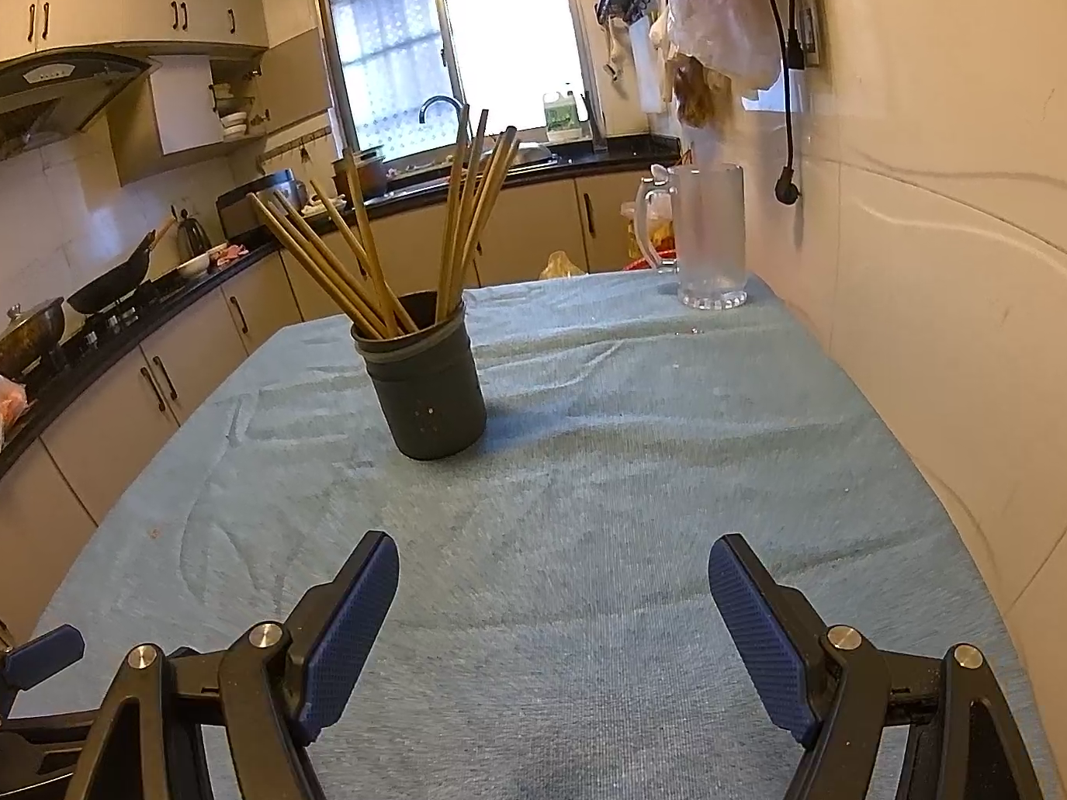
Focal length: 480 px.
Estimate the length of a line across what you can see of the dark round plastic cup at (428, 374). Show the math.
Actual span ~ 7.1 cm
Edges: (377, 396), (472, 357)
Span in pixels = sqrt((472 - 377)**2 + (396 - 357)**2) = 103 px
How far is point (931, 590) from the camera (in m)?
0.174
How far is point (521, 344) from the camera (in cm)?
47.0
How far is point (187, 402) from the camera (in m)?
1.019
